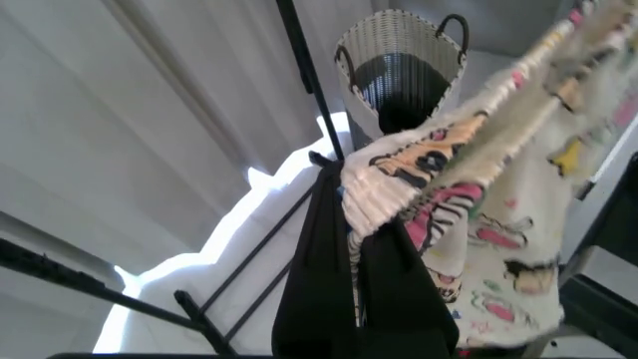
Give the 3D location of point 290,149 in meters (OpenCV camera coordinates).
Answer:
(-0.110, -0.137, 1.381)

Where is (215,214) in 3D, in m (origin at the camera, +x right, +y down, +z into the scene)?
(-0.388, 0.128, 1.256)

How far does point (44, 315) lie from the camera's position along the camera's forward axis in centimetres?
97.8

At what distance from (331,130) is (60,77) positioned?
709mm

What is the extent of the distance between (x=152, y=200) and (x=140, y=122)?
0.264 m

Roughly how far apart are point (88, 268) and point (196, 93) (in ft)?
2.161

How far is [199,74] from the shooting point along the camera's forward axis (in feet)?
3.252

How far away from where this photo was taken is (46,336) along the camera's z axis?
100.0cm

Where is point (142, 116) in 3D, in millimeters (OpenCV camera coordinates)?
(-499, -187, 927)

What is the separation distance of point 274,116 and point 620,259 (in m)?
1.063

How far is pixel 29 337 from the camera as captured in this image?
96.3 centimetres

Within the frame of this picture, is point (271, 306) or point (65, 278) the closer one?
point (65, 278)

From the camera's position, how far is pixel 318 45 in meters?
1.254

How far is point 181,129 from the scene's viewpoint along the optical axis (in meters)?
1.030

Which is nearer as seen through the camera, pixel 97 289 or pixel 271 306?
pixel 97 289

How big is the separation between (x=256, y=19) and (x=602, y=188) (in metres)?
1.194

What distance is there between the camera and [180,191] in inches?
43.91

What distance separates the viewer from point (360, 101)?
0.826m

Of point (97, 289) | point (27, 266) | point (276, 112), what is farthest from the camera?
point (276, 112)

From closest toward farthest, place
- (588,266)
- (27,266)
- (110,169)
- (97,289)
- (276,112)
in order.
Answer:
1. (588,266)
2. (27,266)
3. (97,289)
4. (110,169)
5. (276,112)

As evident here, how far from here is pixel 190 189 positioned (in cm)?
114.5

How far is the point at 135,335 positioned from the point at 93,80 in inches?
31.89

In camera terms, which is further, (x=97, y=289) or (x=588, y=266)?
(x=97, y=289)
